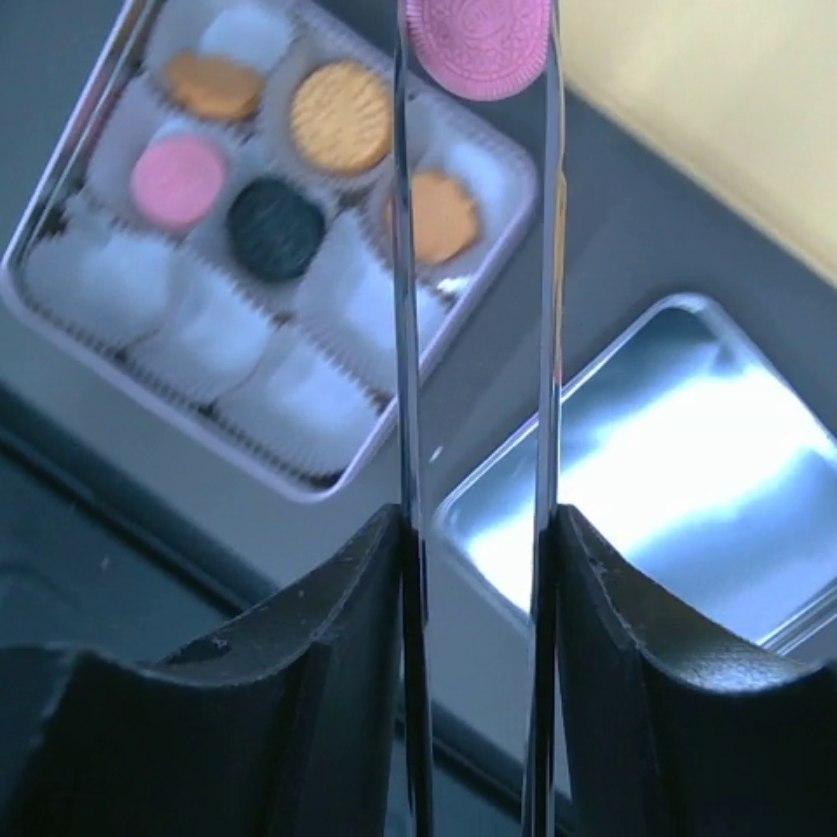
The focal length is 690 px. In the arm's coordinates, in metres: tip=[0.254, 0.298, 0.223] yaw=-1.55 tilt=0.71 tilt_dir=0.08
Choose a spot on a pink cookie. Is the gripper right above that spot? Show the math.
Pink cookie: at (478, 42)
Spot straight below the gripper: (507, 398)
Offset right in the picture ≈ -0.001 m
Offset up in the picture ≈ 0.101 m
Picture right, in the arm's axes = (cos(yaw), sin(yaw)) = (cos(-1.55), sin(-1.55)) = (0.021, -1.000)
Picture up, in the arm's axes = (-sin(yaw), cos(yaw)) = (1.000, 0.021)
Move = offset right × picture right + offset up × picture up = -0.001 × (0.021, -1.000) + 0.101 × (1.000, 0.021) = (0.101, 0.003) m
Goal = tip + move = (0.254, 0.298) + (0.101, 0.003) = (0.355, 0.301) m
Distance to move = √(0.101² + 0.003²) = 0.101 m
Lined up (within 0.02 m)? 0.101 ≥ 0.02, so no
